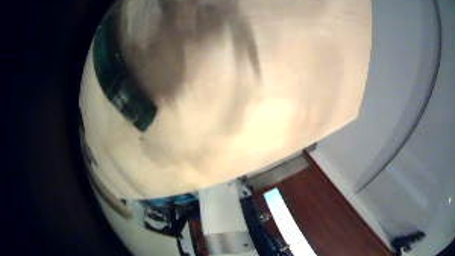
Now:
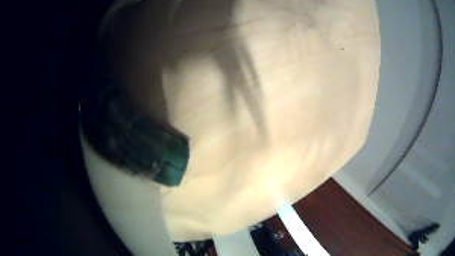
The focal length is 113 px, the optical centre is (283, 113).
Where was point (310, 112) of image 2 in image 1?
[308, 49]
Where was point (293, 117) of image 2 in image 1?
[297, 47]
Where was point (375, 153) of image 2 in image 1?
[366, 149]
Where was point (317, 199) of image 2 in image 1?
[305, 189]
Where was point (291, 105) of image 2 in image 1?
[297, 38]
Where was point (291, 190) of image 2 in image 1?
[286, 128]
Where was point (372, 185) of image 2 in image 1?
[359, 184]
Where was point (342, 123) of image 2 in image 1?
[333, 74]
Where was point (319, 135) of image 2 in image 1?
[314, 74]
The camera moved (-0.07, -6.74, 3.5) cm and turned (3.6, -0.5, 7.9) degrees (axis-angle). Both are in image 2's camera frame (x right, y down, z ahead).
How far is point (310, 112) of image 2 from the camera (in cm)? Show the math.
Match in image 1: (308, 49)
Lens distortion: too large to triangulate
Estimated depth: about 8.6 cm
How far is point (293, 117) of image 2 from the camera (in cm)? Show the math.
Match in image 1: (297, 47)
Lens distortion: too large to triangulate
Estimated depth: about 7.9 cm
